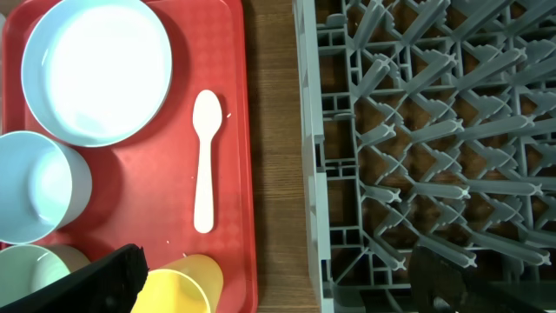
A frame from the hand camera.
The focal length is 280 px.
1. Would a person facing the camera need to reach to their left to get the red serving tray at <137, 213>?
no
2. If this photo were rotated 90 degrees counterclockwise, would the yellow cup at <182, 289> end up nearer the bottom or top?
bottom
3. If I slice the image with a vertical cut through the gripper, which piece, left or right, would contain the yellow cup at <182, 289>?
left
